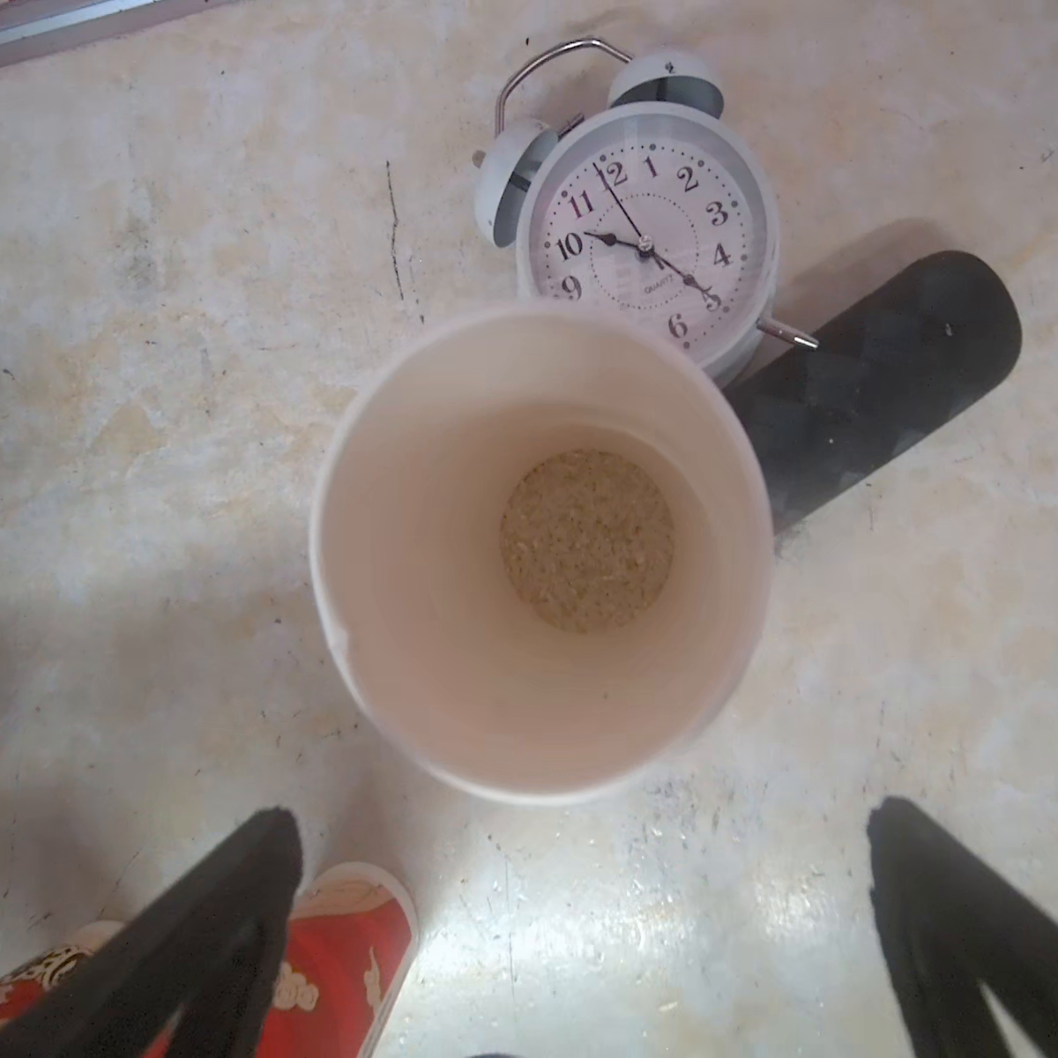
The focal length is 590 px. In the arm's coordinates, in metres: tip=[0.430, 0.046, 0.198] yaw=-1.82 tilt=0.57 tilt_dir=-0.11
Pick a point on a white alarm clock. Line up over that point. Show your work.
White alarm clock: pixel (632, 204)
Going straight down, the gripper lands at: (587, 822)
Offset right in the picture ≈ 0.008 m
Offset up in the picture ≈ 0.184 m
Picture right, in the arm's axes = (cos(yaw), sin(yaw)) = (cos(-1.82), sin(-1.82)) = (-0.247, -0.969)
Picture up, in the arm's axes = (-sin(yaw), cos(yaw)) = (0.969, -0.247)
Move = offset right × picture right + offset up × picture up = 0.008 × (-0.247, -0.969) + 0.184 × (0.969, -0.247) = (0.176, -0.053) m
Target = tip + move = (0.430, 0.046) + (0.176, -0.053) = (0.606, -0.007) m
Distance to move = √(0.176² + (-0.053)²) = 0.184 m
Already lined up (within 0.02 m)? 0.184 ≥ 0.02, so no
